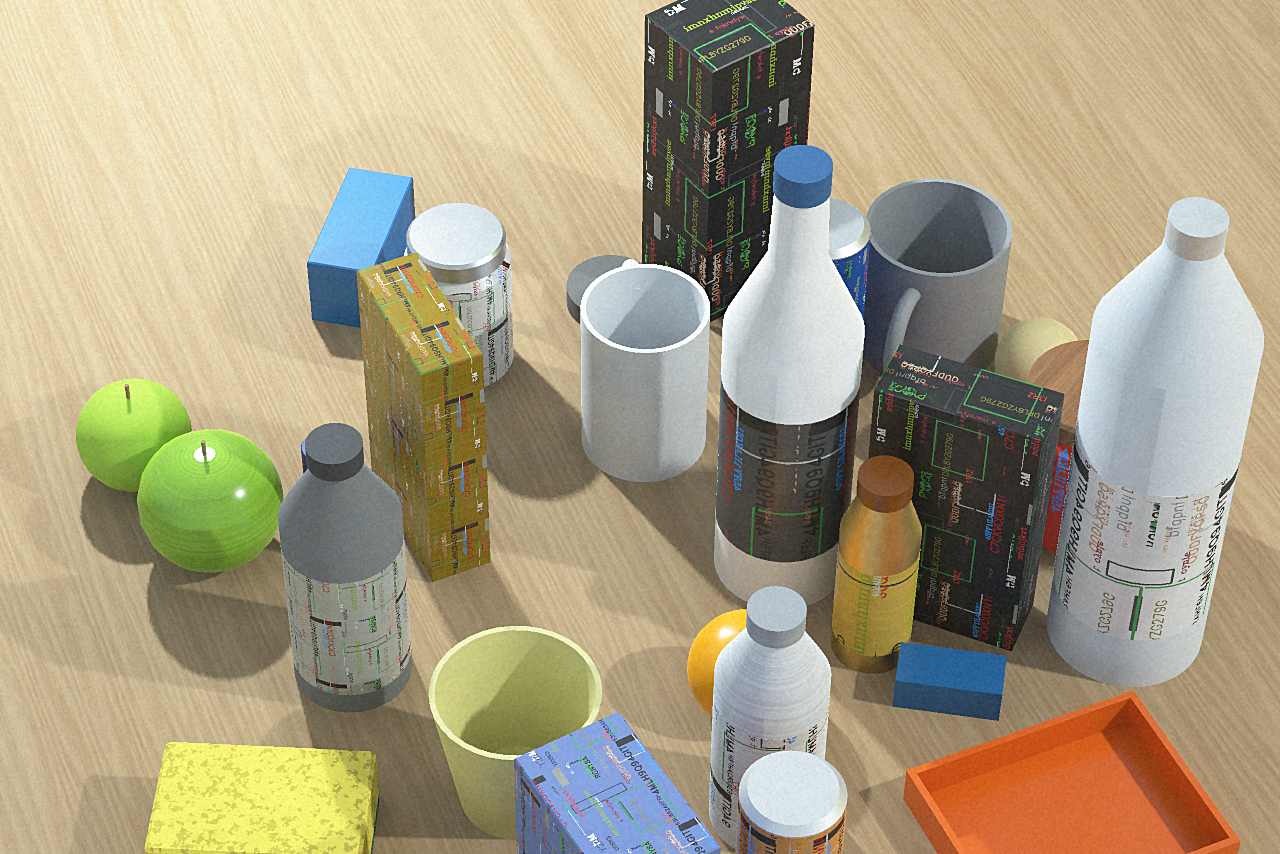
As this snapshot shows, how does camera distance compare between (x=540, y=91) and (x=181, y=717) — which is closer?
(x=181, y=717)

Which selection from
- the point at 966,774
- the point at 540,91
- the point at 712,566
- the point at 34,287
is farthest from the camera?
the point at 540,91

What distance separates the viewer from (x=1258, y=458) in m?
1.871

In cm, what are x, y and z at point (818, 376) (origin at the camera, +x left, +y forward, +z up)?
(-9.4, 165.3, 2.7)

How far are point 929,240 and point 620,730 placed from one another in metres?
0.527

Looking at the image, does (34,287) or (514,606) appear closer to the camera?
(514,606)

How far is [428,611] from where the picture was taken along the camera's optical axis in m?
1.780

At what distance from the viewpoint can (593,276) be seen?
6.415ft

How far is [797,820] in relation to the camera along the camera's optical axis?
151.2 cm

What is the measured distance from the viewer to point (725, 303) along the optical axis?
1.945m

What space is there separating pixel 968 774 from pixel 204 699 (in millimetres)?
422

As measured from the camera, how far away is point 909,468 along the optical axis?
1.672 meters

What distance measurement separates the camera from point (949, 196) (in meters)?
1.910

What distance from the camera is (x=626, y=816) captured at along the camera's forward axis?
1485 mm

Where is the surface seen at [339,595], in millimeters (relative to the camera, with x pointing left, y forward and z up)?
(159, 1658, -89)

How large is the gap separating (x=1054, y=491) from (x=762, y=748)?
27.9 centimetres

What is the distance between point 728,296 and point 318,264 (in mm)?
254

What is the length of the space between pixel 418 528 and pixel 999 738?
1.156ft

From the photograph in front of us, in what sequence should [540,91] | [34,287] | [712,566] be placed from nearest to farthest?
[712,566] → [34,287] → [540,91]

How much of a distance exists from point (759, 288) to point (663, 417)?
0.191 meters

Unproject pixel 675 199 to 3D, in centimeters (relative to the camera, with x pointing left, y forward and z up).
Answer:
(-2.2, 190.6, 13.8)

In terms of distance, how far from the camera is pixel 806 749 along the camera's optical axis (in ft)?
5.271
